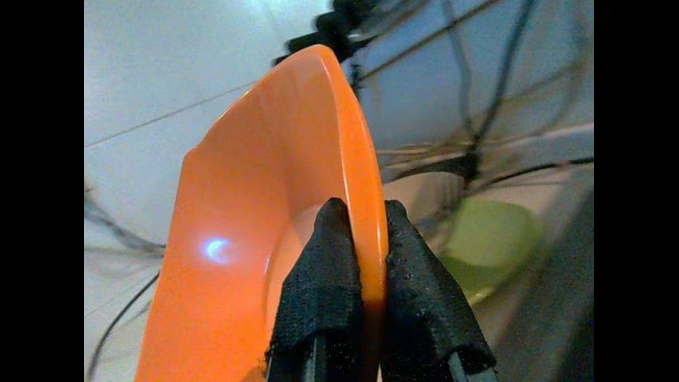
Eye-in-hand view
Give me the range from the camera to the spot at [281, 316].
60 mm.
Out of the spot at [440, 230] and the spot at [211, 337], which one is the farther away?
The spot at [440, 230].
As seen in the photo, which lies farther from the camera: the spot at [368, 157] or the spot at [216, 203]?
The spot at [216, 203].
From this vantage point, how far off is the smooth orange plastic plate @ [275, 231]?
219 mm.
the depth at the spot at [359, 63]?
483 mm.
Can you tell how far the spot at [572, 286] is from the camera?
219 mm.
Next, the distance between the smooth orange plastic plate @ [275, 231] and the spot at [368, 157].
152 mm.
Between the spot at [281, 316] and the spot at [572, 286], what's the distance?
240 mm.
